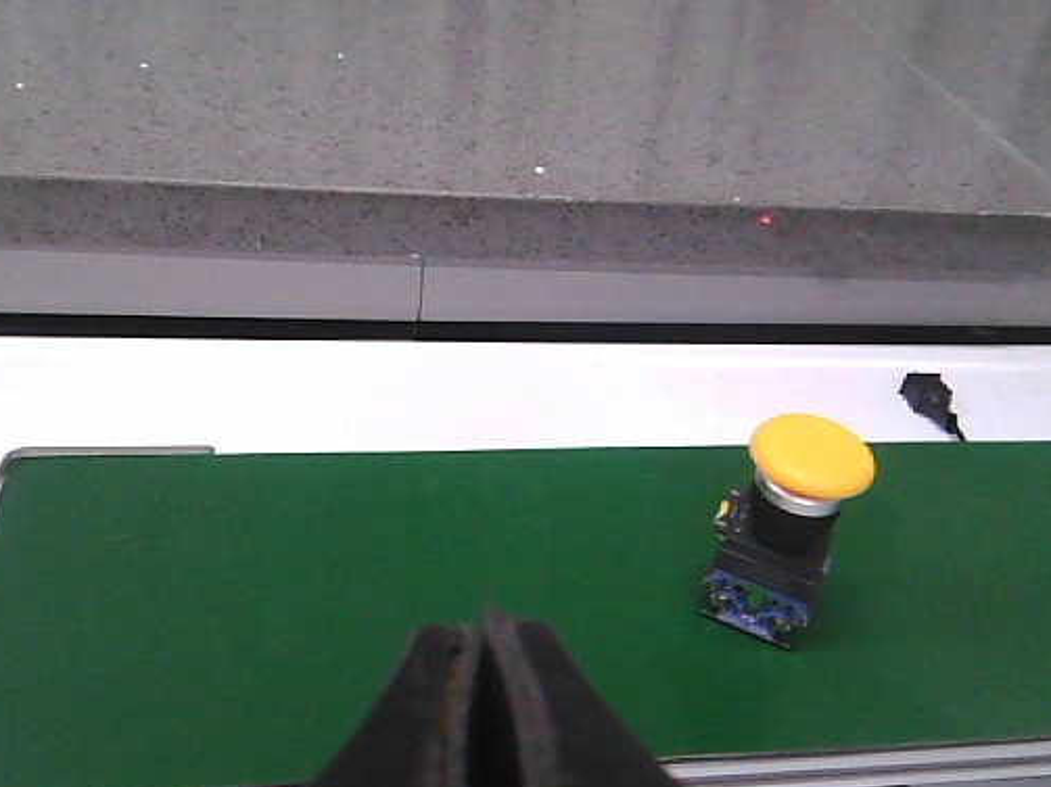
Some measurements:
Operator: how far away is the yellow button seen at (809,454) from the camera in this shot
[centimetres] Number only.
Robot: 33.3
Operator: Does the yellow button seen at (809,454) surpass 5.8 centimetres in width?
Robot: no
